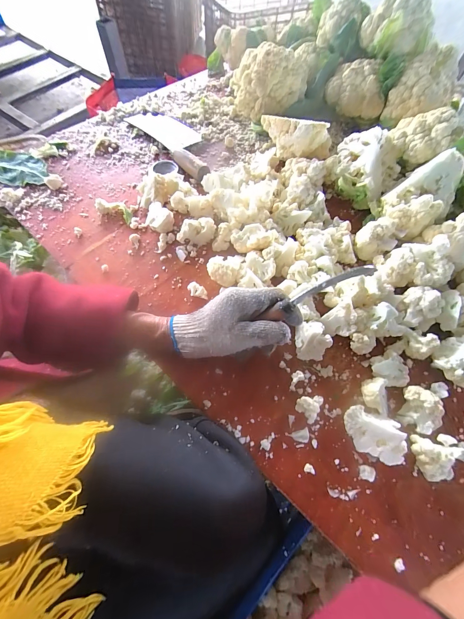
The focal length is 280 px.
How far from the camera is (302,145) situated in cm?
47.4

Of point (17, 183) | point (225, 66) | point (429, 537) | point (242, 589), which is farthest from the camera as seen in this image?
point (225, 66)

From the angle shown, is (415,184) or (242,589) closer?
(242,589)

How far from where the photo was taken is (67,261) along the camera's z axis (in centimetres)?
41.3

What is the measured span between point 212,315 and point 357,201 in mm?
338

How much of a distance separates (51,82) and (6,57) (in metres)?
0.36

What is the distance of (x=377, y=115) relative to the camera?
1.819 ft

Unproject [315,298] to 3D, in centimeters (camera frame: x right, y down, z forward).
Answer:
(12.1, -1.6, 40.0)

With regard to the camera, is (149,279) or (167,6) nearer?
(149,279)

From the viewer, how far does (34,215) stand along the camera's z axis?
0.45 m

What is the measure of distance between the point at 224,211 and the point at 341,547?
17.65 inches

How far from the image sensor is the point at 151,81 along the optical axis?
30.71 inches

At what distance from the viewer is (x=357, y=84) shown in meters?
0.53

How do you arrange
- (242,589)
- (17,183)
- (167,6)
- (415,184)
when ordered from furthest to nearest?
(167,6) > (17,183) > (415,184) > (242,589)

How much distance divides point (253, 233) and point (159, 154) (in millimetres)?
287

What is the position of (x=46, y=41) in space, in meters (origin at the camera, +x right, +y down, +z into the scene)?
(-1.110, -1.603, 1.654)

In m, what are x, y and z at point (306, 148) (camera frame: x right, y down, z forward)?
(0.127, -0.276, 0.475)

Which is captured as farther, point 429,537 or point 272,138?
point 272,138

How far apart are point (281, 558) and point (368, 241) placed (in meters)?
0.43

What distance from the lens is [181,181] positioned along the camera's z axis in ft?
1.51

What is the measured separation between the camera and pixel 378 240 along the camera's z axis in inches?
16.08

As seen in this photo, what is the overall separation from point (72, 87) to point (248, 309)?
1.64m

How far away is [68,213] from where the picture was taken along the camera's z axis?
0.46 m
